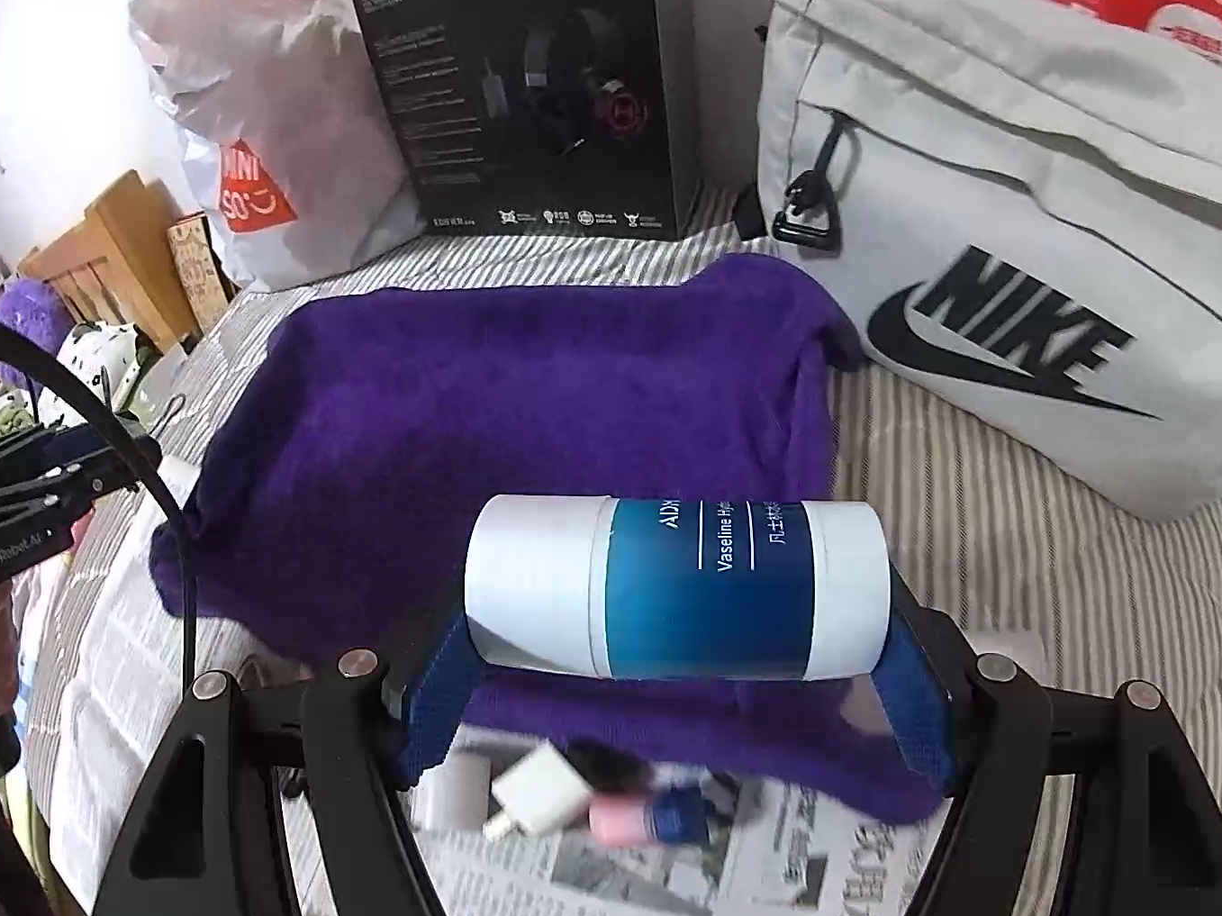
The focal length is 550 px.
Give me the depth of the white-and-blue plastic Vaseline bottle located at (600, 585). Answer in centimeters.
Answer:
8.3
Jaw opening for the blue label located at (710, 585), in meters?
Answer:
0.033
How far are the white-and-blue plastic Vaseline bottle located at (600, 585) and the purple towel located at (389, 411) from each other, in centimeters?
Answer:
25.7
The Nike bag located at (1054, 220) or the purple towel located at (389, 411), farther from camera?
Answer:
purple towel
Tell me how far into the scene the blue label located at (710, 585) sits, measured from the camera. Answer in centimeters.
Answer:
8.4
